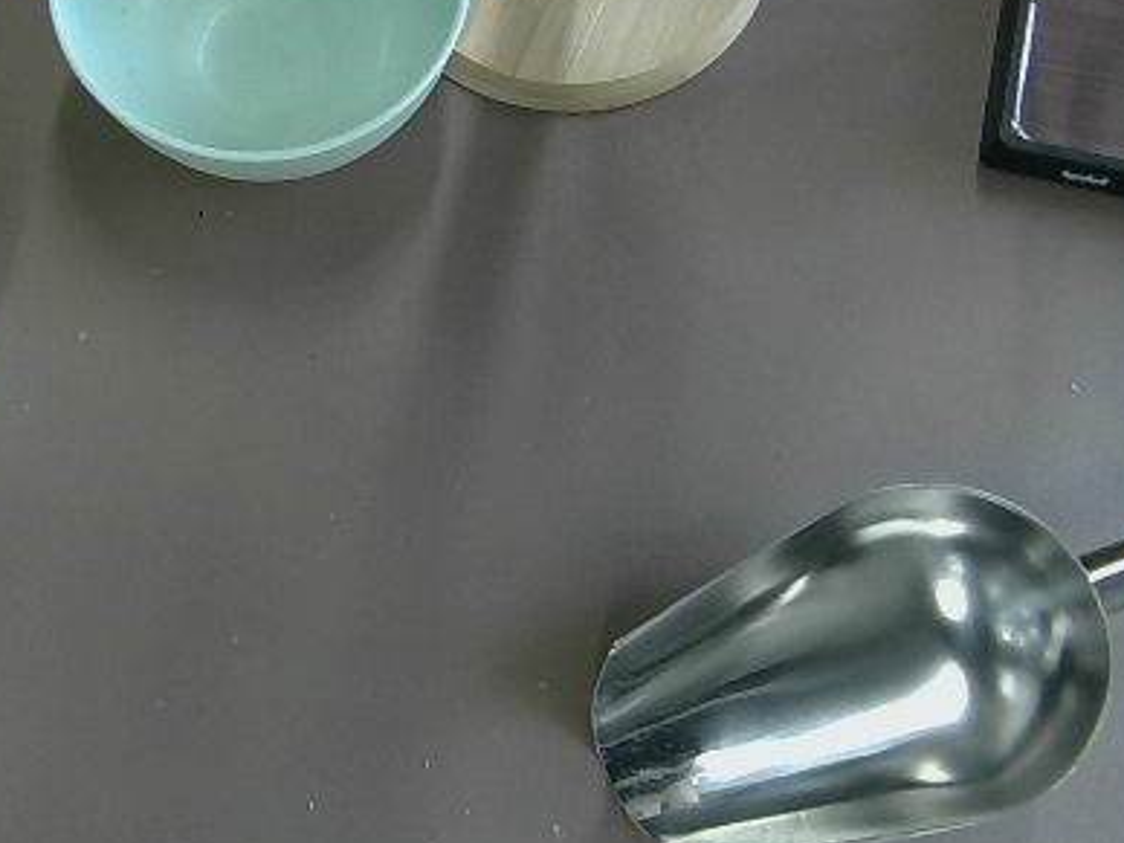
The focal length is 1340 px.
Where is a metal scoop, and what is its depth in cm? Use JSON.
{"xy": [896, 673], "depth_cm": 39.5}
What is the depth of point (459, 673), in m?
0.424
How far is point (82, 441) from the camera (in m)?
0.444
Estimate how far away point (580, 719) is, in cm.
42.0
